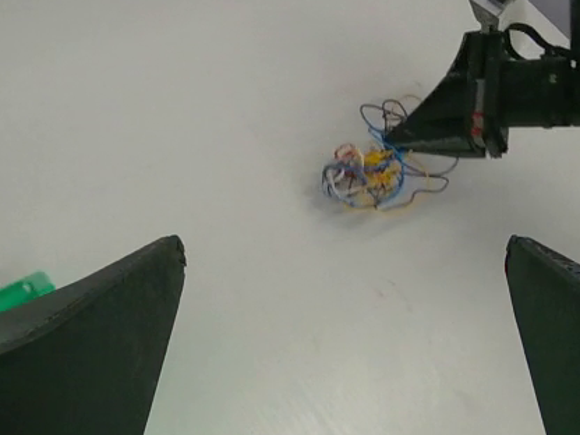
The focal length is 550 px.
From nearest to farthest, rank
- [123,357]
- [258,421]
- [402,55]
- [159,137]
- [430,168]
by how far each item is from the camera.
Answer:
[123,357], [258,421], [159,137], [430,168], [402,55]

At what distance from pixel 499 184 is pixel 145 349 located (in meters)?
0.530

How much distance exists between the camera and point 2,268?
0.444m

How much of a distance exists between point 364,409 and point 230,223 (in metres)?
0.194

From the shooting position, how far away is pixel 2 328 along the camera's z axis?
0.298 ft

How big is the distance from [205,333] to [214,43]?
0.322 meters

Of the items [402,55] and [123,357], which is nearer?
[123,357]

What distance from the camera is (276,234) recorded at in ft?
1.646

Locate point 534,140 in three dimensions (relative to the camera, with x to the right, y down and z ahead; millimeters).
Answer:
(295, -93, 628)

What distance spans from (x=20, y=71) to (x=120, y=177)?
0.494 feet

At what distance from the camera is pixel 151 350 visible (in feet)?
0.429

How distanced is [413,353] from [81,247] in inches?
11.42

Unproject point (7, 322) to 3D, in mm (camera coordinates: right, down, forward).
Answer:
(-45, 17, 93)

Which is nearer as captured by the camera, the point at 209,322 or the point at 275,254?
the point at 209,322

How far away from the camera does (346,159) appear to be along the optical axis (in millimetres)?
507

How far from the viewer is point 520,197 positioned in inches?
22.80

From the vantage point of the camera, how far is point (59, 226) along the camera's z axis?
0.469 m

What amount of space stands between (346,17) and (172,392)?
47.8cm

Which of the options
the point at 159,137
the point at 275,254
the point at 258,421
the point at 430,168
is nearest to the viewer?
the point at 258,421

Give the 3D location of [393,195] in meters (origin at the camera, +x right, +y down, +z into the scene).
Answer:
(0.103, -0.022, 0.536)

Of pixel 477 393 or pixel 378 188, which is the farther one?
pixel 378 188

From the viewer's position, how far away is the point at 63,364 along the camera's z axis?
0.093 m

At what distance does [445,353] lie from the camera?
0.477 metres
